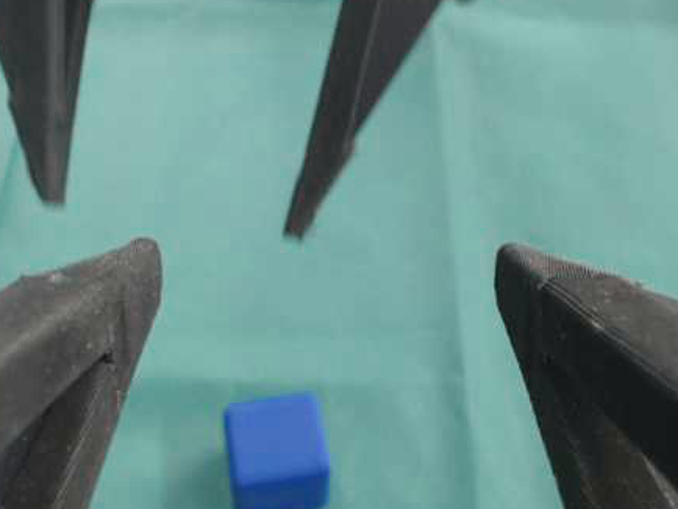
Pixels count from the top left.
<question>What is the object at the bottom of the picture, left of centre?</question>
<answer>A blue block</answer>
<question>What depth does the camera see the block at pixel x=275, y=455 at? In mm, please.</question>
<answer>392</answer>
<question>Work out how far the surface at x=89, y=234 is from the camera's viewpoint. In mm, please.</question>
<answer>500</answer>
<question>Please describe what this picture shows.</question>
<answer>Dark gripper fingers extend in from the edges of the view over a teal, cloth-like surface on which a blue block rests.</answer>
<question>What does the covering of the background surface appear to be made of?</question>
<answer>Fabric, apparently cloth</answer>
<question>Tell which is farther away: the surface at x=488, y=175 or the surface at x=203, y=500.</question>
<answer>surface at x=488, y=175</answer>
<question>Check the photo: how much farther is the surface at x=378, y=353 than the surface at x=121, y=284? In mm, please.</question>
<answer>330</answer>
